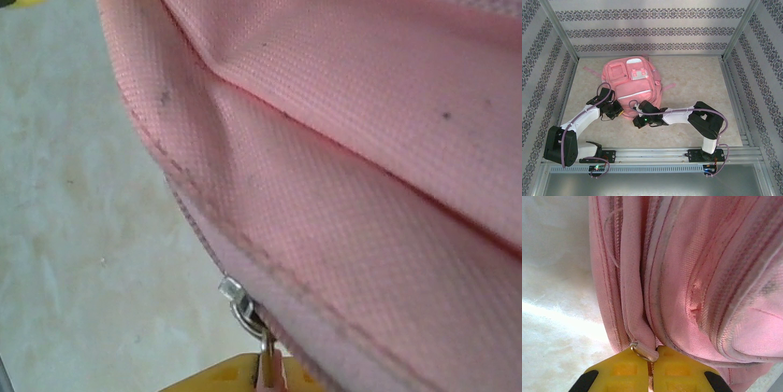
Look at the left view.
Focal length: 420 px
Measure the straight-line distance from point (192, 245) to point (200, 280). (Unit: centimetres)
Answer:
Approximately 1.2 centimetres.
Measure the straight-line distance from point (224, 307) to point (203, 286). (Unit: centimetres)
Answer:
Approximately 1.1 centimetres.
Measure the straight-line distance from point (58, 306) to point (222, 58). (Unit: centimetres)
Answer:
Approximately 16.0 centimetres.
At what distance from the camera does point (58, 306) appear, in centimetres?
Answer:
Approximately 18.9 centimetres.
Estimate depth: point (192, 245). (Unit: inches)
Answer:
Approximately 5.9 inches.
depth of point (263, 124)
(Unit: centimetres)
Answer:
Approximately 6.8 centimetres.
